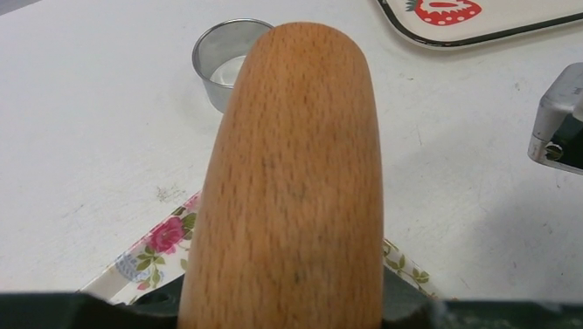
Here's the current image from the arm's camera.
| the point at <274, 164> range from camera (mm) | 65 |
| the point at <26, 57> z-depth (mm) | 348 |
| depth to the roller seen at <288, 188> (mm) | 63 |
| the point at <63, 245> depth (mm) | 256 |
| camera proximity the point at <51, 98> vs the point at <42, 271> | point at <42, 271> |
